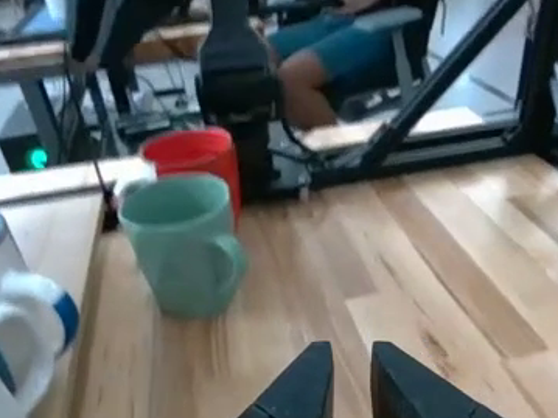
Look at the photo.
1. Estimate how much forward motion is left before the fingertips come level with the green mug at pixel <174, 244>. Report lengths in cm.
About 26.5 cm
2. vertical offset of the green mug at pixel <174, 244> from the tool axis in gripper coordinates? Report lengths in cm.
5.0 cm down
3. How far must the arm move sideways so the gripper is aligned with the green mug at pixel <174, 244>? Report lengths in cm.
11.3 cm left
